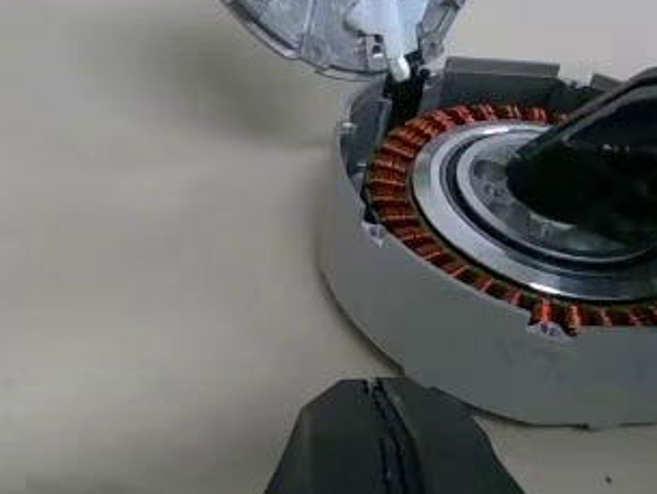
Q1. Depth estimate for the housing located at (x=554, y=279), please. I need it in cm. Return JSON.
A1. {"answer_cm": 15.2}

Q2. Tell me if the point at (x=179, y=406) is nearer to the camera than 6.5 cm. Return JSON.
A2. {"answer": false}

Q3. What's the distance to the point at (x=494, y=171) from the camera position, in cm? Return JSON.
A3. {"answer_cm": 17.5}

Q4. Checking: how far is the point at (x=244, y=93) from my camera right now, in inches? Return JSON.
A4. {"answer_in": 9.0}

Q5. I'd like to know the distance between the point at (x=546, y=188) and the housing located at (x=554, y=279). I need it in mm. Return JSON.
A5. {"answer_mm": 19}

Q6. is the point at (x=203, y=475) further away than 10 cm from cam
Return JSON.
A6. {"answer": true}

